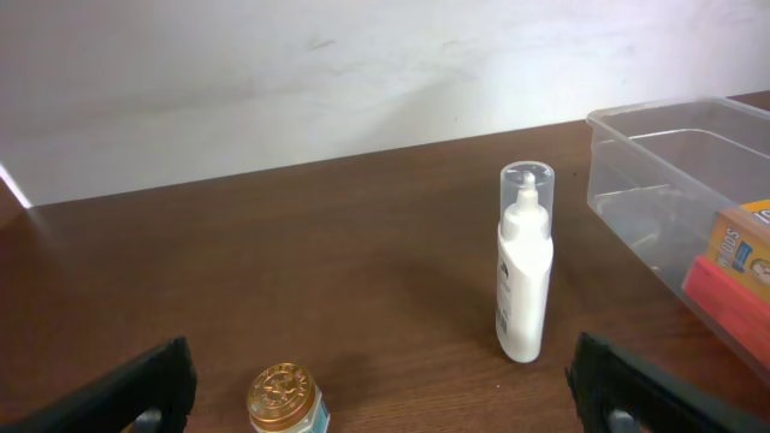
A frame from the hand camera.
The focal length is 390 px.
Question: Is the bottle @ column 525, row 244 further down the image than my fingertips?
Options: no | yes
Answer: no

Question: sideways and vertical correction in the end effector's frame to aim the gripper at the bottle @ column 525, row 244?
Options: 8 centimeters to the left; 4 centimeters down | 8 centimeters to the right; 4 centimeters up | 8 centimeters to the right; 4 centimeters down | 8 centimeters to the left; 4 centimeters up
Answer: 8 centimeters to the right; 4 centimeters down

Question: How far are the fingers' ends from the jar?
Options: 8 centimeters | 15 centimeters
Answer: 15 centimeters

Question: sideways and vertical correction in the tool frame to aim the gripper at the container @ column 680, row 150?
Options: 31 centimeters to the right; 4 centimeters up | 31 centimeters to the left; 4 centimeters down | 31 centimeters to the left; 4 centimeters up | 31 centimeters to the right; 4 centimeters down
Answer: 31 centimeters to the right; 4 centimeters down

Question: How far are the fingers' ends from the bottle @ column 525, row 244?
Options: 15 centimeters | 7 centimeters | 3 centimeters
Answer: 15 centimeters

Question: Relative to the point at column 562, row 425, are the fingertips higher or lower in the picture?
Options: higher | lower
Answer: higher

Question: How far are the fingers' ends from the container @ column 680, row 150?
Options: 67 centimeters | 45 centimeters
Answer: 45 centimeters

